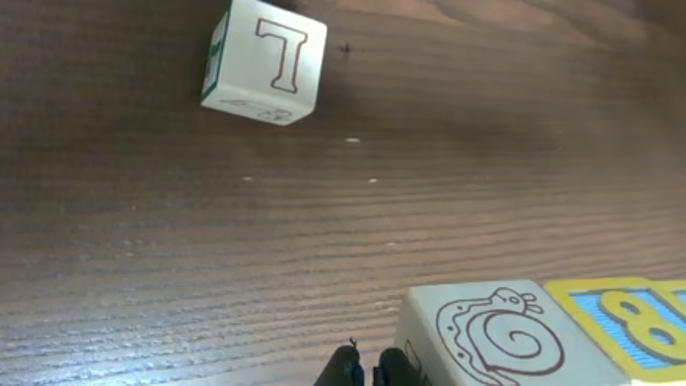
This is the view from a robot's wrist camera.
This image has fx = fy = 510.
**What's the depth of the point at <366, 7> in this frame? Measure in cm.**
about 20.1 centimetres

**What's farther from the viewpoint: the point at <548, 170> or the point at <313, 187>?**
the point at <548, 170>

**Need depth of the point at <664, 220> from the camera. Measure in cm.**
about 28.3 centimetres

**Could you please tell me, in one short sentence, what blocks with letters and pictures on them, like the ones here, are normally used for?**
They are toys that children stack and play with while learning letters, numbers and pictures.

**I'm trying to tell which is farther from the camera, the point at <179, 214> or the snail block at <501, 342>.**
the point at <179, 214>

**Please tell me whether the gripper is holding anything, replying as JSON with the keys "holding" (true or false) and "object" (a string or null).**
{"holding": false, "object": null}

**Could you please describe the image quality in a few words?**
Slightly blurry, with somewhat dim, uneven lighting.

